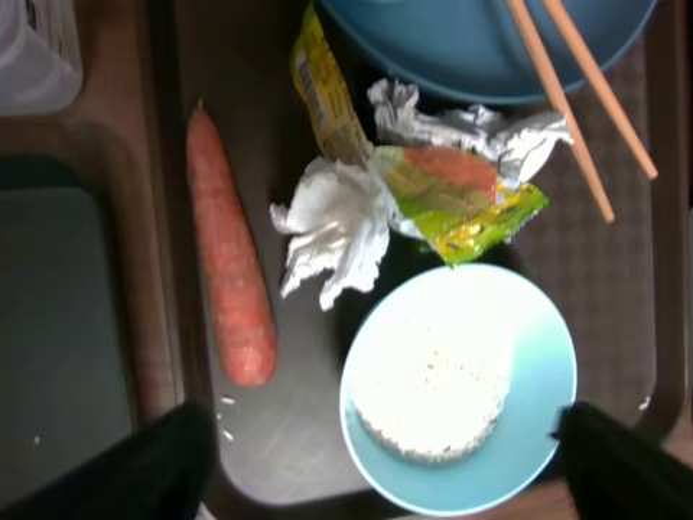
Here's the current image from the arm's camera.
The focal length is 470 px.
Query: To lose sight of the carrot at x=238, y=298 as quickly as possible by panning, which way should the camera go, left or right?
Result: Right
Query: Moving the carrot away from the photo's centre by pushing: which side is the pusher on, left or right?
Result: Right
